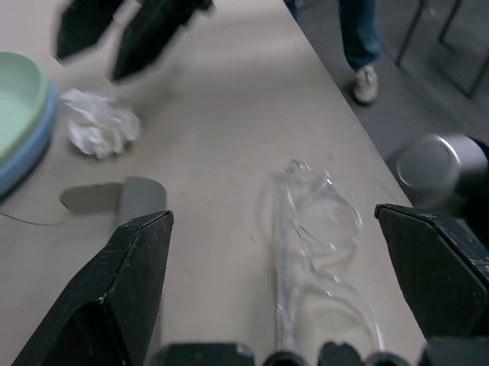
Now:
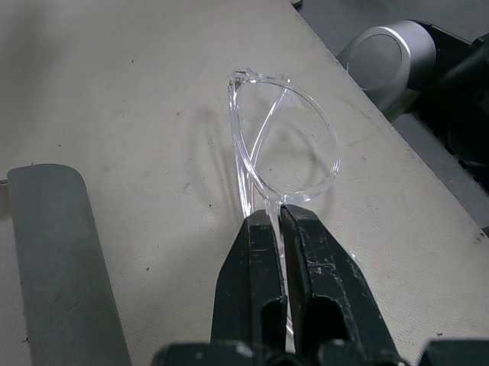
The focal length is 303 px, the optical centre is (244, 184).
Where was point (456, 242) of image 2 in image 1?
hidden
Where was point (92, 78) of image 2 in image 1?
[182, 130]
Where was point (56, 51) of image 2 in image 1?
[164, 108]
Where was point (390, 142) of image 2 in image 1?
hidden
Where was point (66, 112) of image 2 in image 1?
[158, 148]
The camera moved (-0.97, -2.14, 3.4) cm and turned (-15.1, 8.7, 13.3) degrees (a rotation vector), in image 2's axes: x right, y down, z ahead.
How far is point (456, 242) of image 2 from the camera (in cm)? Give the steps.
Match in image 1: hidden, so can't triangulate
Estimated depth ≈ 11.8 cm
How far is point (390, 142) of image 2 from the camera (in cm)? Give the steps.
Match in image 1: hidden, so can't triangulate
Estimated depth ≈ 13.4 cm
